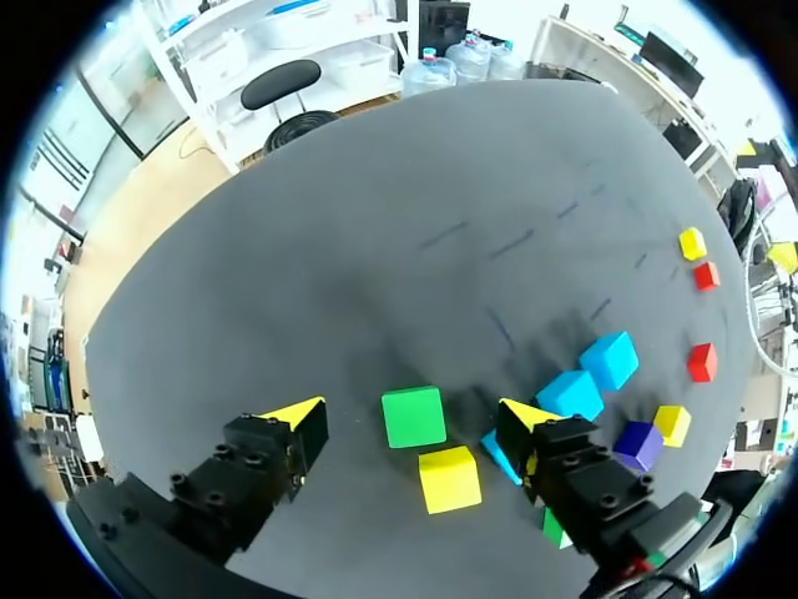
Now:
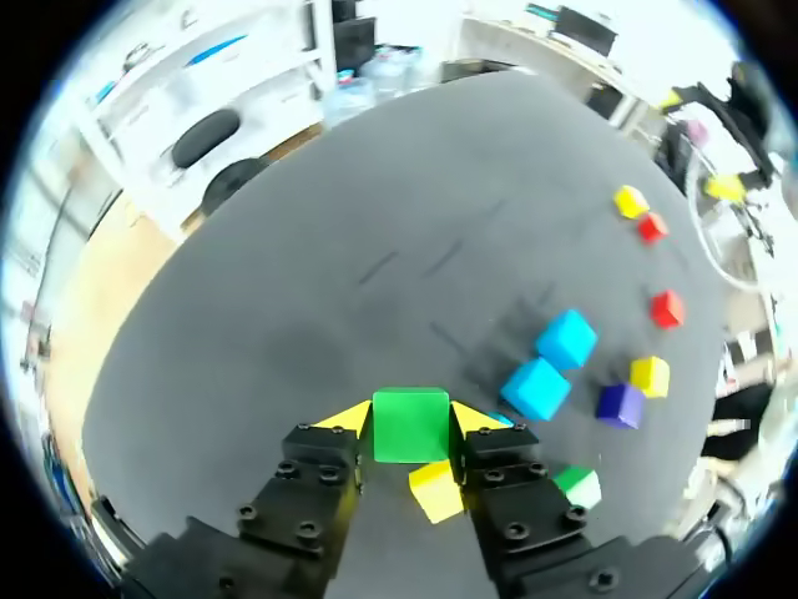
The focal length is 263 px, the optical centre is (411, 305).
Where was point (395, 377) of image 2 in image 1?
[436, 354]
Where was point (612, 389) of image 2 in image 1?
[636, 426]
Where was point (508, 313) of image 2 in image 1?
[560, 319]
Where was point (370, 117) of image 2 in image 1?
[453, 94]
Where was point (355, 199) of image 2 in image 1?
[432, 166]
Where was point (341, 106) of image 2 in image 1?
[421, 81]
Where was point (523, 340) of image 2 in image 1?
[569, 349]
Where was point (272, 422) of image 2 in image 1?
[293, 370]
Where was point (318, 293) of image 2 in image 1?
[376, 250]
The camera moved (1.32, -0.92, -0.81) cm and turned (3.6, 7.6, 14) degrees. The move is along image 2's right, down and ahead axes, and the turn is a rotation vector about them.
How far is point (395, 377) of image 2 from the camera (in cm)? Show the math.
Same point in image 1: (436, 354)
Lens distortion: small
With the camera's turn undone = (436, 354) rotated by (-3.6, -7.6, -14) degrees = (415, 367)
Disparity in x = 415 - 395 = 20 px
Pixels from centre = 415 - 411 = 4 px
Depth = (focal length · move right - pixels from centre · move ahead) / disparity = (263 · 1.32 - 4 · (-0.81)) / 20 = (347.16 - (-3.24)) / 20 = 350.4 / 20 = 17.5 cm
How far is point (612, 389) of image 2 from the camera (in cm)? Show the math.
Same point in image 1: (636, 426)
Lens distortion: too large to triangulate
Depth ≈ 16.3 cm
